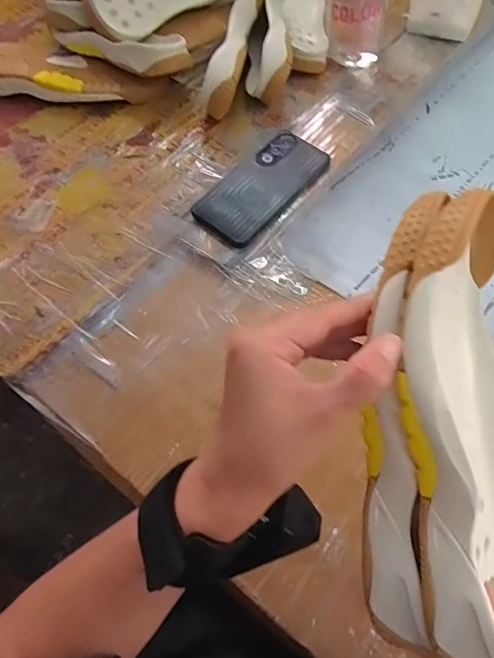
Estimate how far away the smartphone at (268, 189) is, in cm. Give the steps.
Edges: (212, 232), (308, 142)
True span parallel to the image plane: about 15.5 cm
Apparent span = sqrt((308 - 212)^2 + (232 - 142)^2) = 132 px
Focal length: about 460 px
Depth = focal length * true span / apparent span = 460 * 15.5 / 132 = 54.0 cm
